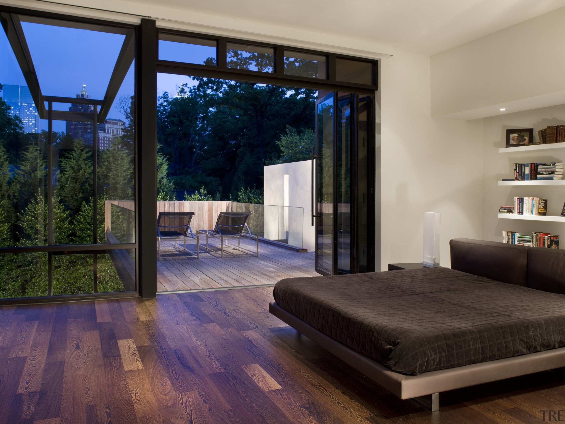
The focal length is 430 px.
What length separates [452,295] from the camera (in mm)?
2938

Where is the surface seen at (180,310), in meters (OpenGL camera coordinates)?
(-0.92, -0.88, -3.86)

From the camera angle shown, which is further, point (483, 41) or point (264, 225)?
point (264, 225)

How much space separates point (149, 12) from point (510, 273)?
3.88 metres

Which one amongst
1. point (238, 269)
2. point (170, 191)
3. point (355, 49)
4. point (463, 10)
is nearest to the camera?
point (463, 10)

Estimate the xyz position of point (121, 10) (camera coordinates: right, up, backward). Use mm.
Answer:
(-1492, 1869, -3973)

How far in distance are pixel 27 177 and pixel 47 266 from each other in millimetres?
844

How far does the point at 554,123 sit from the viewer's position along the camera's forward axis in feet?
16.2

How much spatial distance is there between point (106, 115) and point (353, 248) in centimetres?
318

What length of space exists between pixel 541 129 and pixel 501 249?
2320mm

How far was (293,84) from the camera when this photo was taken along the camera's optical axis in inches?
191

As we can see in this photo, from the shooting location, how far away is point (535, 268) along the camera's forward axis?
10.6 feet

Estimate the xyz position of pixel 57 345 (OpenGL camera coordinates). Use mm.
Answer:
(-1518, -899, -2882)

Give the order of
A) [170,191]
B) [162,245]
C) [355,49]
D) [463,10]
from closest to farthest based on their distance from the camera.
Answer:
[463,10]
[355,49]
[162,245]
[170,191]

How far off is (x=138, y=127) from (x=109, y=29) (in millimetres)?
961

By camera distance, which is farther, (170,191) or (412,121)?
(170,191)

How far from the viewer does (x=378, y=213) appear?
17.4ft

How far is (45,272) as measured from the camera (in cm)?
401

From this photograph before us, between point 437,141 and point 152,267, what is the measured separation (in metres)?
3.79

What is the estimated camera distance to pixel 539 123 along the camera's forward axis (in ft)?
16.7

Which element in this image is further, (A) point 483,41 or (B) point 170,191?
(B) point 170,191

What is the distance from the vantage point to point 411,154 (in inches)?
214

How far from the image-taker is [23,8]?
3.75 meters
